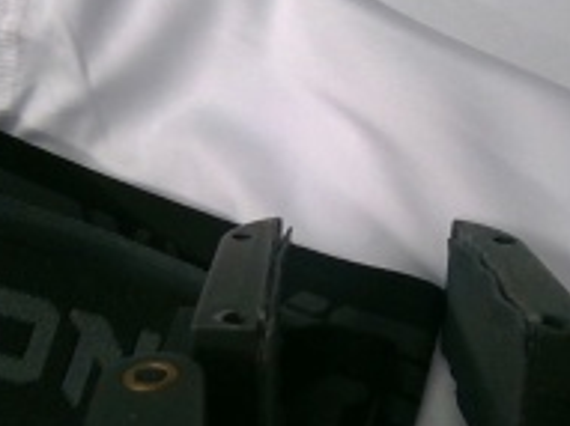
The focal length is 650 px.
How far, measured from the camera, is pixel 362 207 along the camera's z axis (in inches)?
5.04

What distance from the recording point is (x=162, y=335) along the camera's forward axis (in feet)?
0.29

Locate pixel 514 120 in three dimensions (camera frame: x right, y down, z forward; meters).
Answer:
(0.043, -0.017, 0.121)

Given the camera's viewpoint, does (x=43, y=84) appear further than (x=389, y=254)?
Yes

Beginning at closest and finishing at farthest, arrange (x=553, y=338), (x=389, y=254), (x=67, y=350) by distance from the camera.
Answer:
(x=553, y=338)
(x=67, y=350)
(x=389, y=254)

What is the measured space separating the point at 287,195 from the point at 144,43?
1.98 inches

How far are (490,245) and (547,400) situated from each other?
0.079 ft

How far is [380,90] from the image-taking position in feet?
0.44

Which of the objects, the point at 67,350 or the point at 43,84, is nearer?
the point at 67,350

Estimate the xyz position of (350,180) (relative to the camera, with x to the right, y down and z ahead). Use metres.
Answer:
(0.013, -0.007, 0.131)

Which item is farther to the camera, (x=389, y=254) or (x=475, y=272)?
(x=389, y=254)

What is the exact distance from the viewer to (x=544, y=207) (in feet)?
0.37

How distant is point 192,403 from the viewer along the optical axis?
63mm

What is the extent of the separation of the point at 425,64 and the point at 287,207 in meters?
0.04

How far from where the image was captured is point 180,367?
69 millimetres

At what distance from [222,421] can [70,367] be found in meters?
0.03

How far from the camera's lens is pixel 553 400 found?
0.221 ft

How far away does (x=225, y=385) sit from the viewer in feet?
0.23

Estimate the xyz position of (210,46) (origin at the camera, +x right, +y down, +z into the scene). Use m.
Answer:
(-0.018, -0.040, 0.155)

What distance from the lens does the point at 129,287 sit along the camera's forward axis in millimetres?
91

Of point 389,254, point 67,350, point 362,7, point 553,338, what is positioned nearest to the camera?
point 553,338

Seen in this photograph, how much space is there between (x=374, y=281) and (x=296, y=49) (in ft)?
0.25

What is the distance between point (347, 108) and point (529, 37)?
38mm
